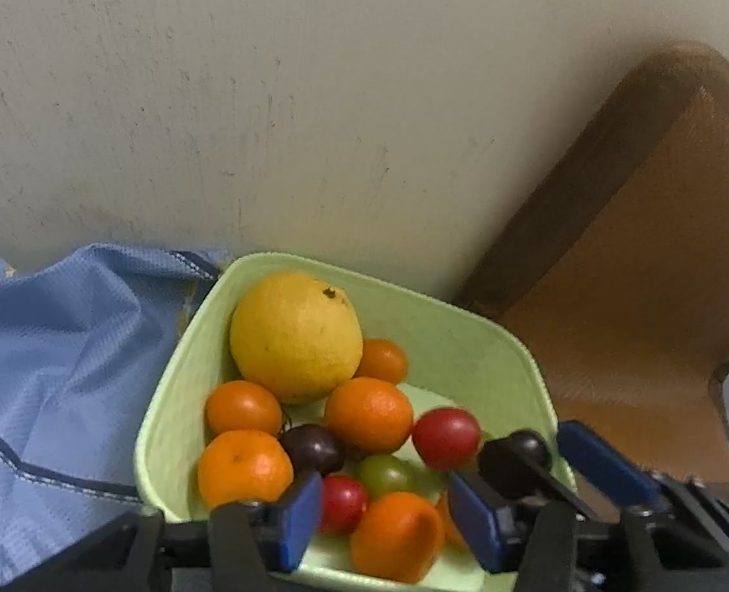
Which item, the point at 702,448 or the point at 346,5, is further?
the point at 702,448

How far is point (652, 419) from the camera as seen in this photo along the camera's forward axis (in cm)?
33.2

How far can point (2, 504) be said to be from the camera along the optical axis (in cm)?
13.0

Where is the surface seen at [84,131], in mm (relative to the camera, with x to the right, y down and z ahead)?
(-132, -82, 189)

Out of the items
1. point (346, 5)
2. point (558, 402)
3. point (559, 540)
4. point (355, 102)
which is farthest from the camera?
point (558, 402)

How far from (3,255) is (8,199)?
1.49 inches

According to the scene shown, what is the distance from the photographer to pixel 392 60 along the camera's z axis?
7.76 inches

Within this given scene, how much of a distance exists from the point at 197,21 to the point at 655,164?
0.762 feet

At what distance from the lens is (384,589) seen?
0.118 metres

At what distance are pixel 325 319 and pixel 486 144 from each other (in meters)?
0.120

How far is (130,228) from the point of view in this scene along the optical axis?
229 mm

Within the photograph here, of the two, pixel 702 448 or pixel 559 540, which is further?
pixel 702 448

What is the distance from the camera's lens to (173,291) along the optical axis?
0.240 m

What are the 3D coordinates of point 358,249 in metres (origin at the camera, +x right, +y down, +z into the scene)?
(-0.003, -0.026, 0.266)

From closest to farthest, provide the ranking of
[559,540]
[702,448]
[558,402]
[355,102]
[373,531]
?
[559,540] → [373,531] → [355,102] → [558,402] → [702,448]

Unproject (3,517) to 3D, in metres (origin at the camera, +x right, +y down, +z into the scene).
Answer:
(-0.138, 0.075, 0.126)

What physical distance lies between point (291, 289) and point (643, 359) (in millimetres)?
288

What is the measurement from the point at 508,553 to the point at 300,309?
0.461 feet

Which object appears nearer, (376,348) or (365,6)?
(365,6)

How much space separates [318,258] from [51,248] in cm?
15.4

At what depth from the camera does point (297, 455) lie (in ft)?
0.608

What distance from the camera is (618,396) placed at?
0.331 m

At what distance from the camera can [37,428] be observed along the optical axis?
16.6cm
